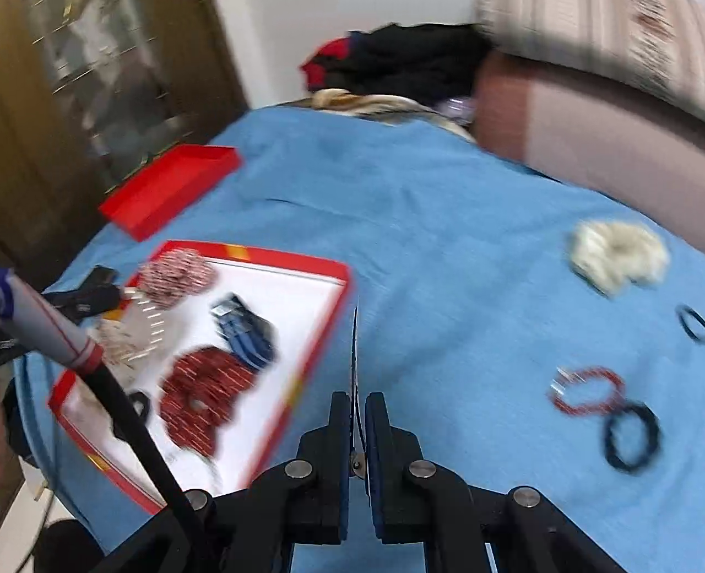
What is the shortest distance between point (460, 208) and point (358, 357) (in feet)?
0.734

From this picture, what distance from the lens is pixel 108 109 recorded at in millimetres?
672

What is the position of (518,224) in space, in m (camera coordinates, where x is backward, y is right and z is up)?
(-0.353, 0.190, 0.074)

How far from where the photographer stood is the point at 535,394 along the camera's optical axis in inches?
8.78

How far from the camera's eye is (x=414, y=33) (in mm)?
559

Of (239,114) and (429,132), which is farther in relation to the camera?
(239,114)

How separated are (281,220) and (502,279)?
270mm

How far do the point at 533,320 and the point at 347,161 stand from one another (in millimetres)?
355

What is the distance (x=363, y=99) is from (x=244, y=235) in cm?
36.1

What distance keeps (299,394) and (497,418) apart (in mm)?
153

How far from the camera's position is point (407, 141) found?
1.600 feet

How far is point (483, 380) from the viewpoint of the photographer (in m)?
0.238

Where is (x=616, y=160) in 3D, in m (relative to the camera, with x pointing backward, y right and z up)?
(-0.358, 0.381, 0.194)

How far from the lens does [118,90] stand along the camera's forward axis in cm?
67.0

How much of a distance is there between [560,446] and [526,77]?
0.502m

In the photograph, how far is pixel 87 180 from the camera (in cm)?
70.4

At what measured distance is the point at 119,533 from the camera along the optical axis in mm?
177

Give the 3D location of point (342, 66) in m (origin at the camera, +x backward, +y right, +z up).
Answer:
(-0.657, -0.022, 0.505)

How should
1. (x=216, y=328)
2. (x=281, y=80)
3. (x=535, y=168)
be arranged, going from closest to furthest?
(x=216, y=328) → (x=535, y=168) → (x=281, y=80)

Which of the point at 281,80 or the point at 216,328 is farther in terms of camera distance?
the point at 281,80

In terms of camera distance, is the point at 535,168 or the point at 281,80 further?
the point at 281,80

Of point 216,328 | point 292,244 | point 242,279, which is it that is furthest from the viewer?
point 292,244

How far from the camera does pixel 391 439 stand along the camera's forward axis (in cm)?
8.5
